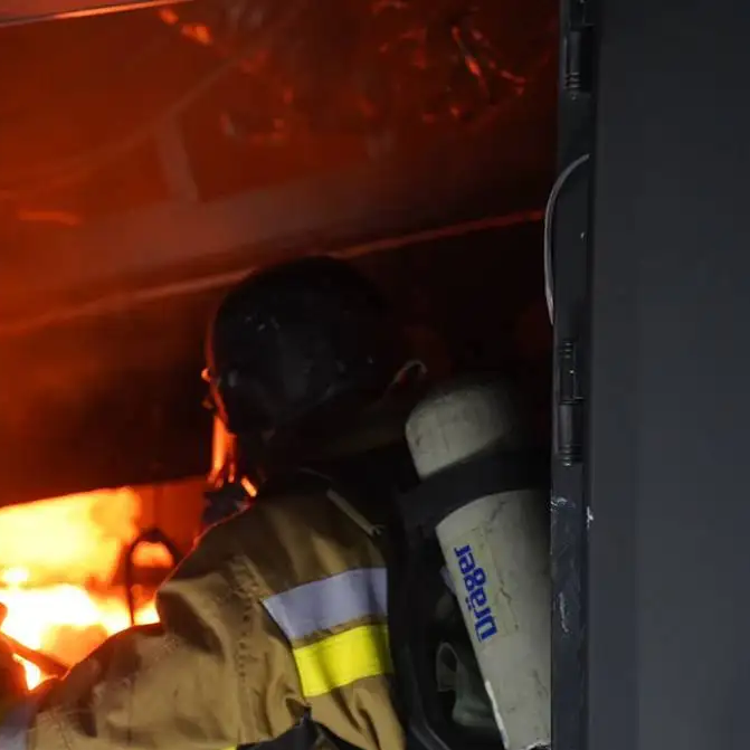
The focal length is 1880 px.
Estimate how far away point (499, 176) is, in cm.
311.6
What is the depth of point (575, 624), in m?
1.88
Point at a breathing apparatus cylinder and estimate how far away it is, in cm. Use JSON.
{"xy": [500, 575], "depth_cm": 210.0}
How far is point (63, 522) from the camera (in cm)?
344.1
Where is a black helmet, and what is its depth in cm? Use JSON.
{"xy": [300, 348], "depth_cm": 263.6}
